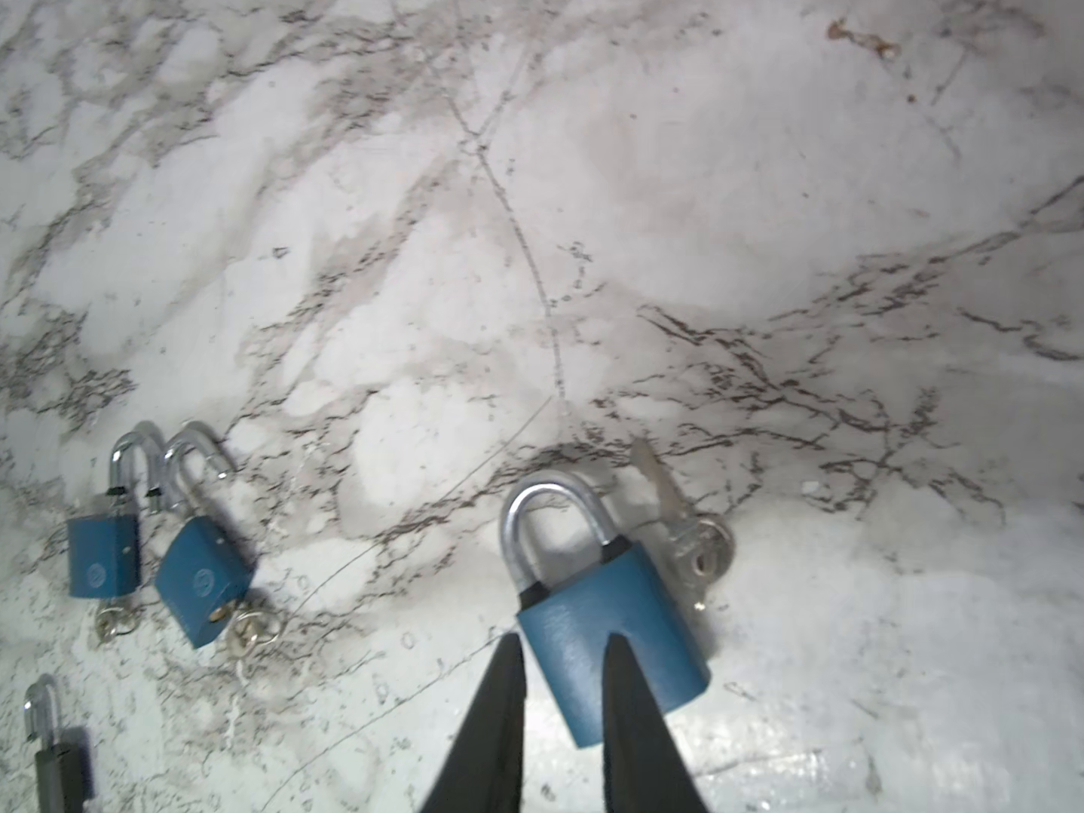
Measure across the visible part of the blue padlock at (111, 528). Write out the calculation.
True span ≈ 3.4 cm
Opposite edges: (68, 520), (138, 534)
Span in the image = √((138 - 68)² + (534 - 520)²) = 71 px
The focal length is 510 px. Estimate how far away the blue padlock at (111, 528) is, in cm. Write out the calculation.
Depth = focal length × true span / span in the image = 510 × 3.4 / 71 = 24.4 cm
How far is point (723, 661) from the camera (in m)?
0.141
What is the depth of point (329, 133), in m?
0.202
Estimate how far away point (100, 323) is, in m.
0.260
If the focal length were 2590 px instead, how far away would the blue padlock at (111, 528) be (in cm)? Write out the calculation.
Depth = focal length × true span / span in the image = 2590 × 3.4 / 71 = 124.0 cm
